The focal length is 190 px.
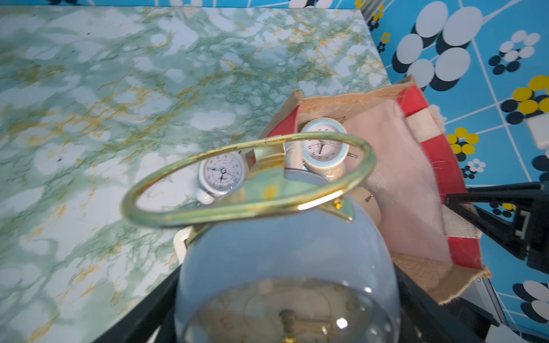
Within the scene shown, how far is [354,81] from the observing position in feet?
1.83

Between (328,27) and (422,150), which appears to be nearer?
(422,150)

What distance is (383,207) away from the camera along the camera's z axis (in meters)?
0.35

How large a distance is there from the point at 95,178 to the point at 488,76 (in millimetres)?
826

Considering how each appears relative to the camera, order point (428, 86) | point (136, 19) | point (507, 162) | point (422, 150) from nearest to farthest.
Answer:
point (422, 150) < point (136, 19) < point (507, 162) < point (428, 86)

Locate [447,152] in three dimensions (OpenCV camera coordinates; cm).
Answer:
(22.0, -1.1, 25.8)

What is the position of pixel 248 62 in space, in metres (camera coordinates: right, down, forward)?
(-0.080, -0.213, 0.442)

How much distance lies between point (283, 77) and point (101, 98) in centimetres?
35.2

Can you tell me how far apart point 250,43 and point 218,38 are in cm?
7.2

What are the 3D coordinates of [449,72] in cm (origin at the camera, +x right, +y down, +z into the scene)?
(45.2, -22.6, 52.1)

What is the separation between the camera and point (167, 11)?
15.61 inches

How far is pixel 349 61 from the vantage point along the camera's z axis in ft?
1.86

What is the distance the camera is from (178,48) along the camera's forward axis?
38.8cm

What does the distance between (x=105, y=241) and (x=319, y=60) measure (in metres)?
0.57

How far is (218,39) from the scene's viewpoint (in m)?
0.42

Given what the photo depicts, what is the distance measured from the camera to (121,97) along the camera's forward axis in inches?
13.07

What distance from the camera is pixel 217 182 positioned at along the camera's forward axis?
0.32 metres

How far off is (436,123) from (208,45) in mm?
439

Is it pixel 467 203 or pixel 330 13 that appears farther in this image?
pixel 330 13

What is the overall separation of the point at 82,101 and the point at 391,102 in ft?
1.58

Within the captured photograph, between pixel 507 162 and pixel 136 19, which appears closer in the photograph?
pixel 136 19

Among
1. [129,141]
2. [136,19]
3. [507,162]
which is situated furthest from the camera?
[507,162]

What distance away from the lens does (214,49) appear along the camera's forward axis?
417mm
